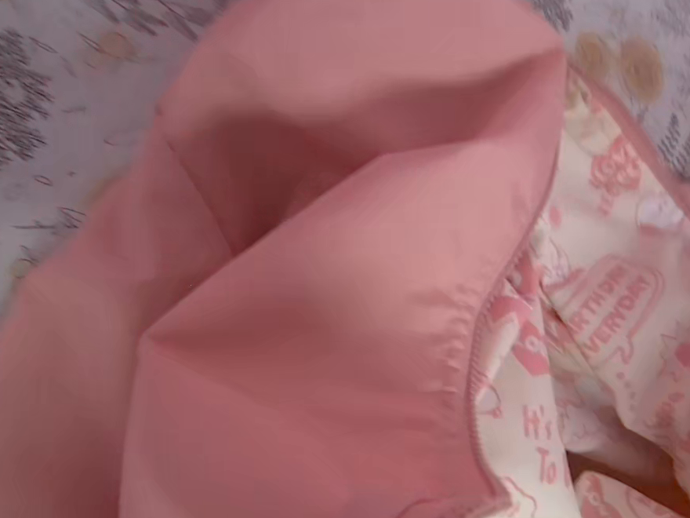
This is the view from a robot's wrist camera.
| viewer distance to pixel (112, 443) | 21.2 centimetres |
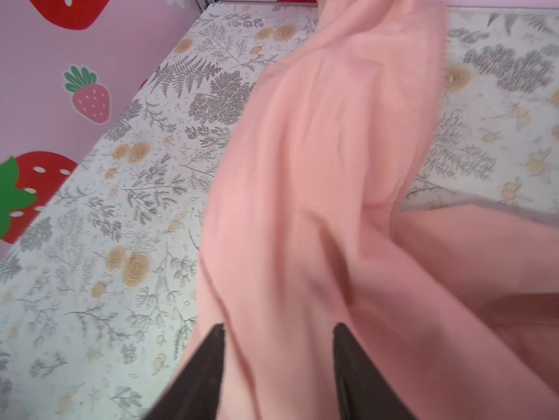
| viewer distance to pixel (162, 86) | 43.0 centimetres |
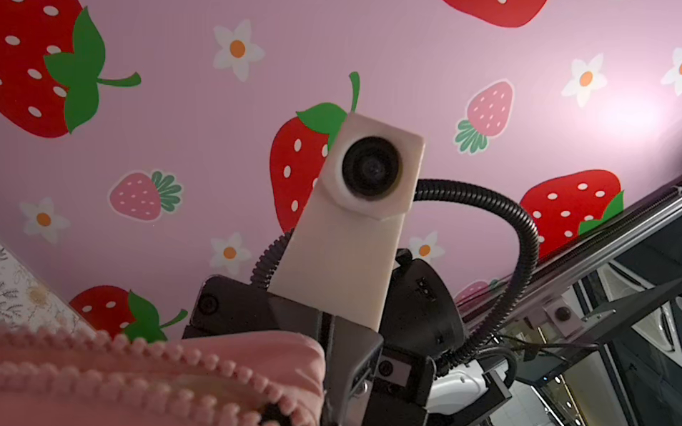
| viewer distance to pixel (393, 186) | 18.6 centimetres |
